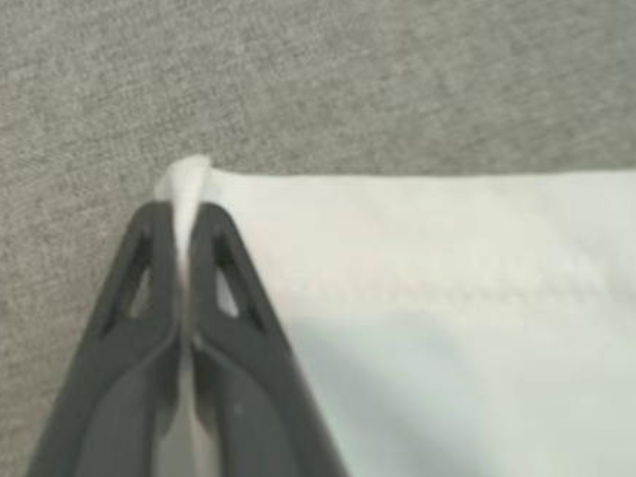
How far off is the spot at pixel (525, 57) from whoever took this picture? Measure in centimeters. 13.2
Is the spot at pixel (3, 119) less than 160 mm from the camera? yes
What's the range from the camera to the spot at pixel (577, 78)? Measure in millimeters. 131
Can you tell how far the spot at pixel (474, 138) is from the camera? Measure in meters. 0.126
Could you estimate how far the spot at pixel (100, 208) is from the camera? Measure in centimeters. 11.9
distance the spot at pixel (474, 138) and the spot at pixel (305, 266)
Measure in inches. 1.5
